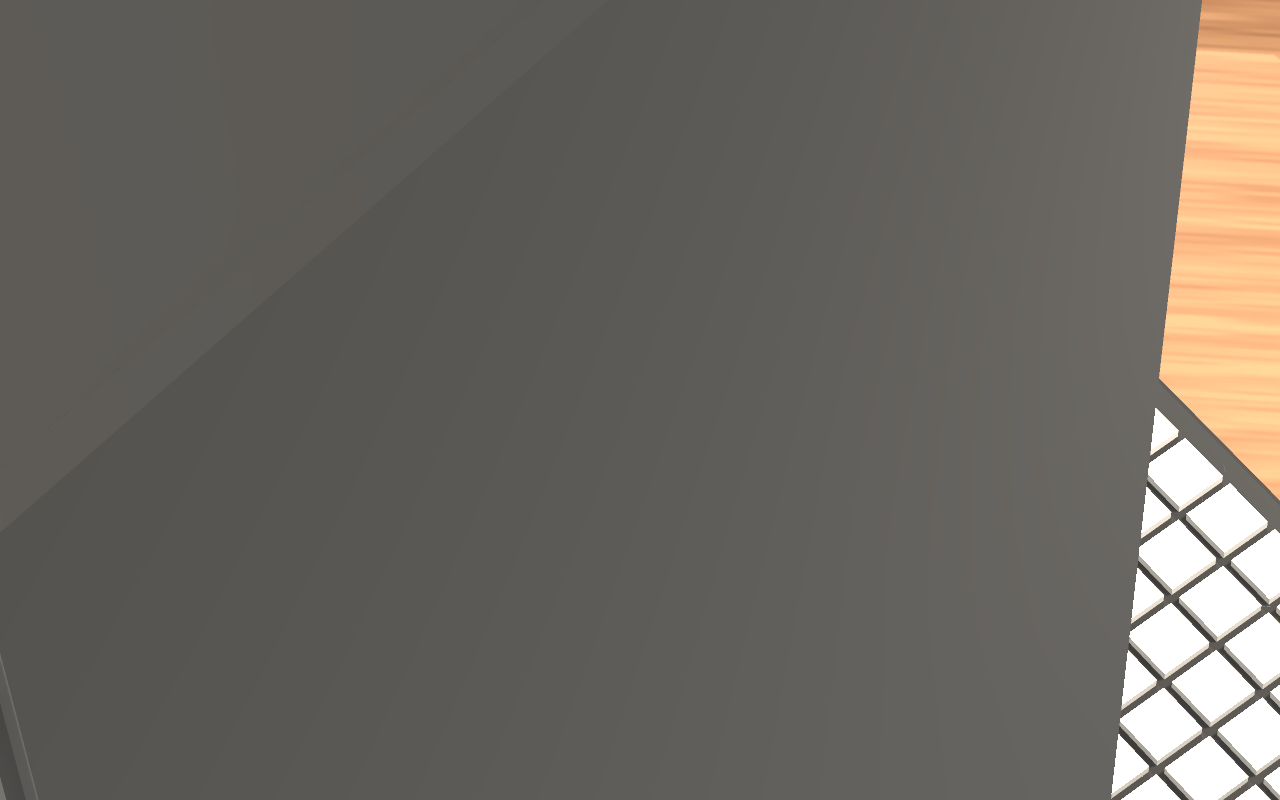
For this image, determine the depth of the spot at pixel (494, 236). 33.3 in
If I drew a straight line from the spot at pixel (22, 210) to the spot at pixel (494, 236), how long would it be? 3.2 in
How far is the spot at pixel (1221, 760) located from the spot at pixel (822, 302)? 18.7 in
